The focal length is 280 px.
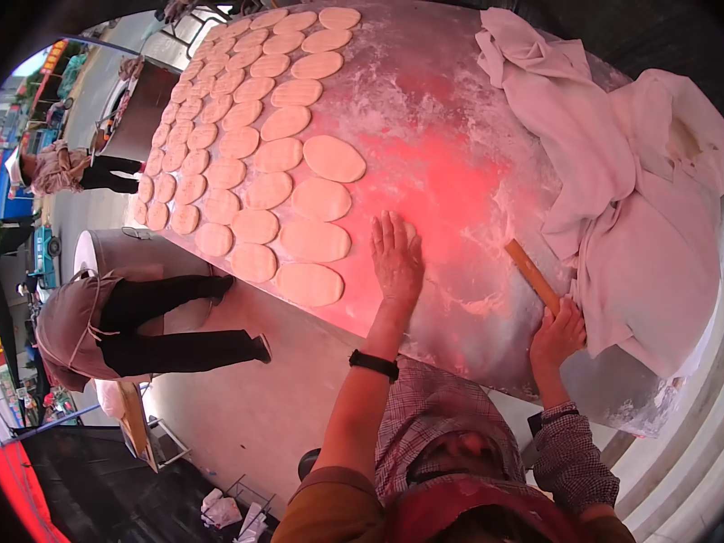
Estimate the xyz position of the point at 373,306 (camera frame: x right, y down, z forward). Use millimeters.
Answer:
(21, 63, 503)

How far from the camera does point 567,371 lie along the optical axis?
1.303ft

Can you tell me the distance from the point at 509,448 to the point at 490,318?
0.984ft

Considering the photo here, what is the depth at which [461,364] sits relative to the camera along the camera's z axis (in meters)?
0.46

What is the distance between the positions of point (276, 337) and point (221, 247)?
1057 mm

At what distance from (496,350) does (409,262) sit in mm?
229

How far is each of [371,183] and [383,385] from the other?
351 millimetres

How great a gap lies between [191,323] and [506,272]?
1.87 meters

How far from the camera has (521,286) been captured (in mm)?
427

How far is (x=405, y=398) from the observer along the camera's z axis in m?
0.60

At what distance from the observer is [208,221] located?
2.063 ft

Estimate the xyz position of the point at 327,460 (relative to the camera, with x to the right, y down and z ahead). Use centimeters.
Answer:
(-4.1, 20.4, 24.9)

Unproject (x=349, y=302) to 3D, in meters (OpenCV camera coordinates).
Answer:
(-0.024, 0.058, 0.518)

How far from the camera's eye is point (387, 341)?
0.39 meters

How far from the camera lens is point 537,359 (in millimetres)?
383

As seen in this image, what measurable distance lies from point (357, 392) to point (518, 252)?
33.5 centimetres

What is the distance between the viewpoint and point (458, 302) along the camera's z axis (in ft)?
1.51

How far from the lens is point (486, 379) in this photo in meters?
0.45
